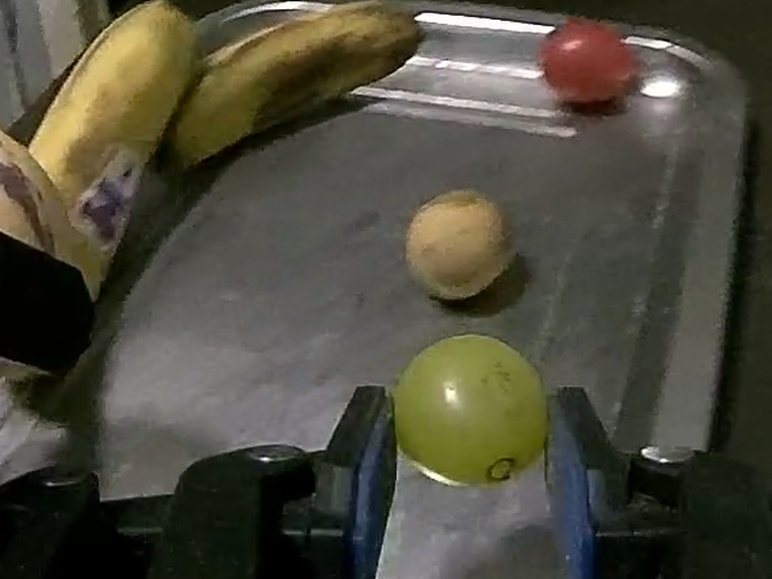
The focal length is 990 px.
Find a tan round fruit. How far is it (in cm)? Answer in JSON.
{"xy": [461, 254], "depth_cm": 24.9}
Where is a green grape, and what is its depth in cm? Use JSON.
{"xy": [469, 402], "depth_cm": 14.5}
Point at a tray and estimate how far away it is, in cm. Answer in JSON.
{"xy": [257, 290], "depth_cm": 26.8}
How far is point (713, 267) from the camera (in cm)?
24.8
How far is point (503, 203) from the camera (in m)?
0.30
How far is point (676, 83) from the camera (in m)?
0.34
